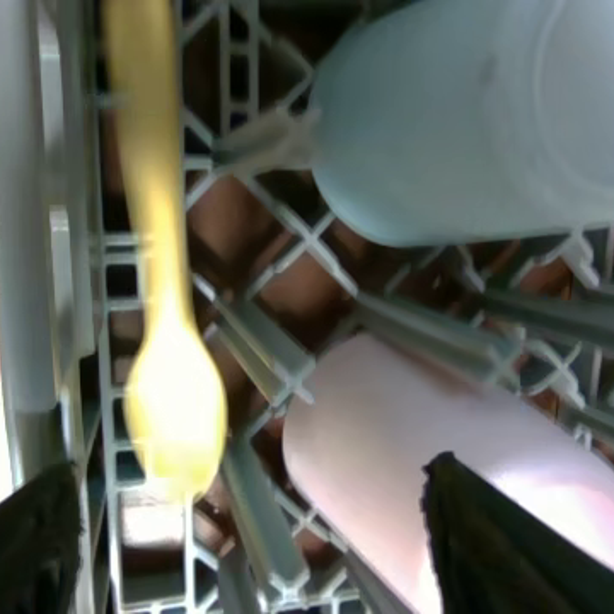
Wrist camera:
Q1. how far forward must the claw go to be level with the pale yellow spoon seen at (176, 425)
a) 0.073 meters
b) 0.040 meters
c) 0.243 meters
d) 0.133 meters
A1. a

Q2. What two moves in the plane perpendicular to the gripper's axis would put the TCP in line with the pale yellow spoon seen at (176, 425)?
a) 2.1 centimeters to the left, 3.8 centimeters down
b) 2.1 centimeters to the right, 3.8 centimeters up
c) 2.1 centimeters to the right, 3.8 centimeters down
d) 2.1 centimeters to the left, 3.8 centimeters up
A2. a

